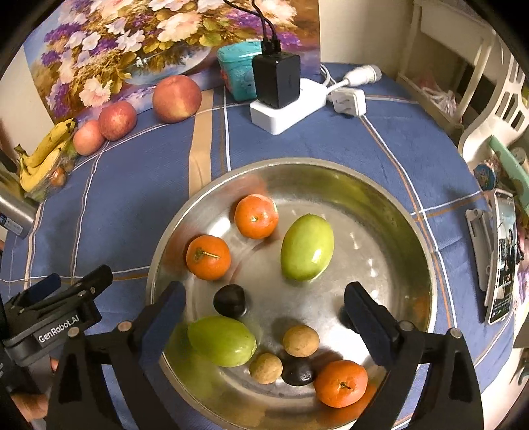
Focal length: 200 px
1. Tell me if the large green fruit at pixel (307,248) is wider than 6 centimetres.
no
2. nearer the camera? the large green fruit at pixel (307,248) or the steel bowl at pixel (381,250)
the large green fruit
